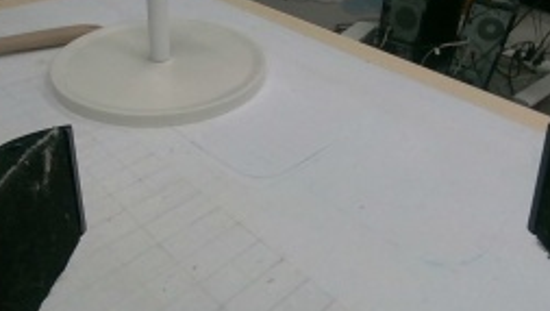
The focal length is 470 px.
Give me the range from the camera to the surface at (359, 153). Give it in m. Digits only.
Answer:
0.372
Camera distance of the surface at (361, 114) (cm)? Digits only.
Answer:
41.9
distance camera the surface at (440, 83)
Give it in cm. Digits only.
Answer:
47.3
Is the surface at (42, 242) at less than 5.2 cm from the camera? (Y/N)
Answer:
N
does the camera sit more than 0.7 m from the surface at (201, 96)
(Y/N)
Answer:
N
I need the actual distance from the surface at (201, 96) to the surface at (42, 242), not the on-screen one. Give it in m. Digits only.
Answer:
0.337
